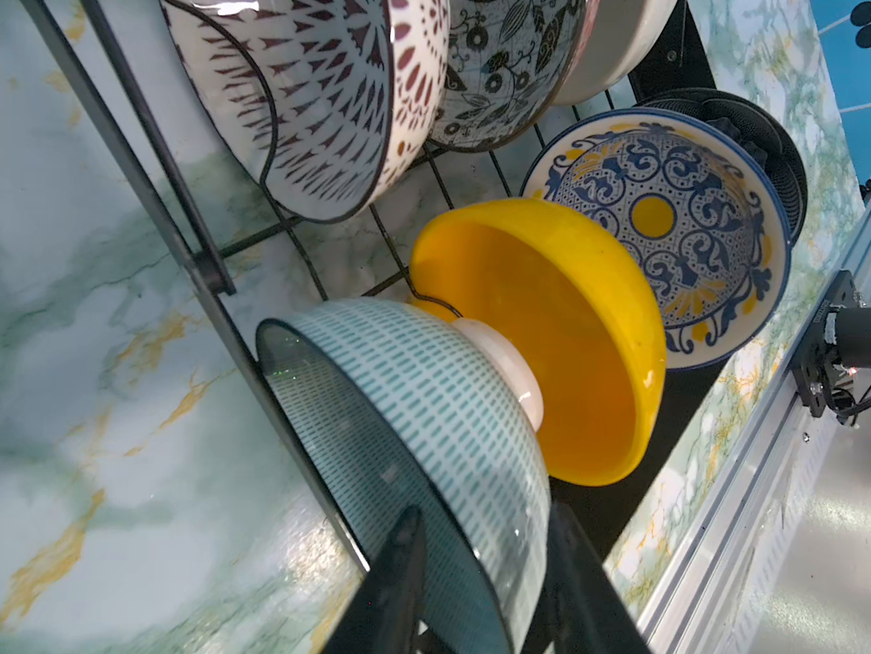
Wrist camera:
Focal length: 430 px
Input: Which of the blue-yellow bowl located at (703, 234) and the teal-dashed bowl located at (409, 401) is closer to the fingertips? Answer in a sentence.
Output: Closest is the teal-dashed bowl.
Input: Looking at this frame, should the TCP go left to align with the dark ribbed bowl located at (777, 142)? Return a boolean.
Output: false
Input: 27 centimeters forward along the gripper axis — would that still leave it short of the dark ribbed bowl located at (777, 142)? Return a boolean.
Output: false
